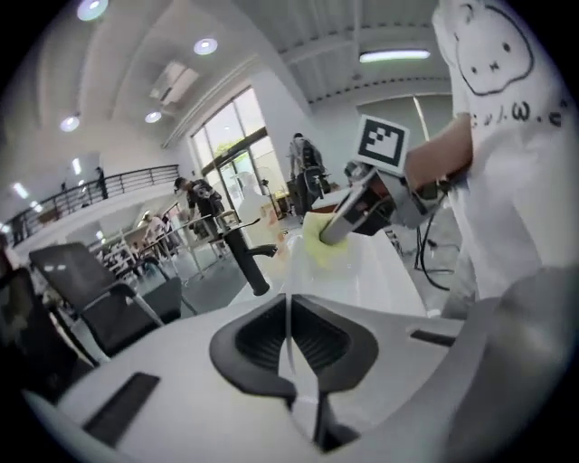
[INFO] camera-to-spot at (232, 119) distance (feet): 12.4
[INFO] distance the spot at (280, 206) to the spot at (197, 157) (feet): 14.4
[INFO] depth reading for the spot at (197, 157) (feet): 15.7
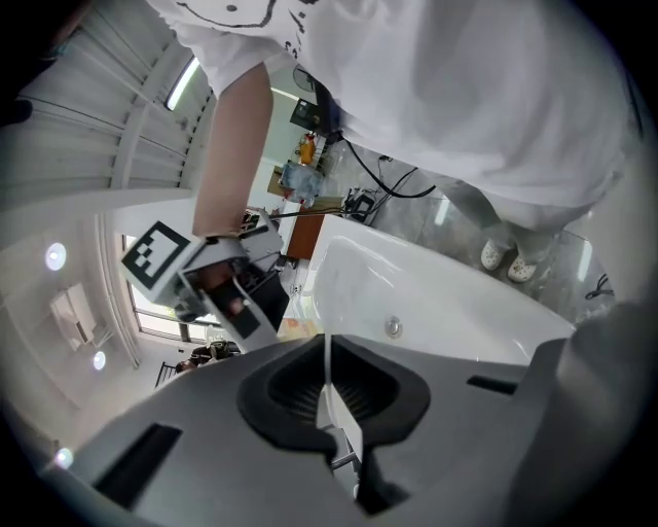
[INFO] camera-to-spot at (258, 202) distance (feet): 10.5
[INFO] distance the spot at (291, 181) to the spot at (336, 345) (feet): 10.8
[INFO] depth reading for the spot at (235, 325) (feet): 0.3
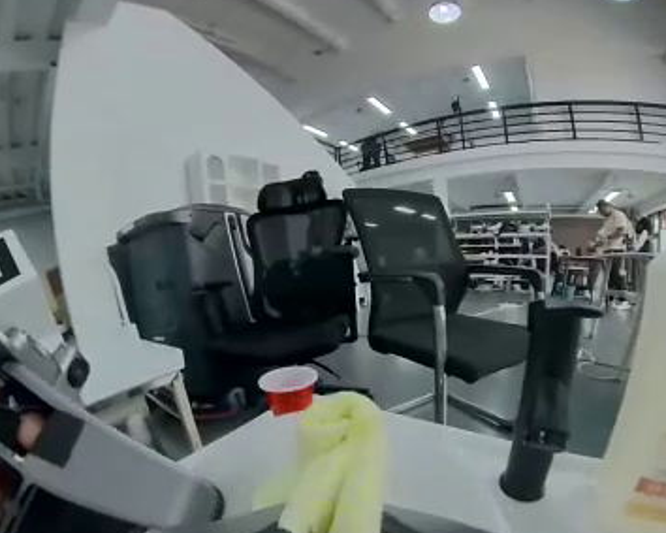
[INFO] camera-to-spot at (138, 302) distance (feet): 4.1
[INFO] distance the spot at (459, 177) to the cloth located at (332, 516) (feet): 20.2
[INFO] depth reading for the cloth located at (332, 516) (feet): 0.2
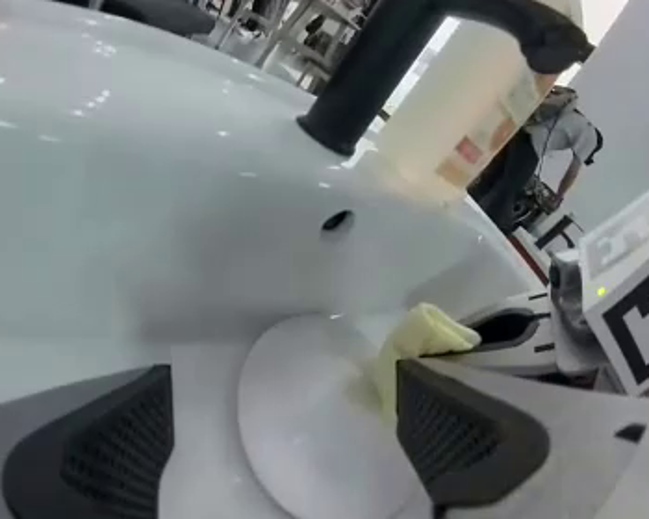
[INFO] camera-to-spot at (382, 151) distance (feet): 0.8
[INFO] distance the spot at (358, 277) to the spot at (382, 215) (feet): 0.2
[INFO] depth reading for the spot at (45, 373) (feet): 0.3
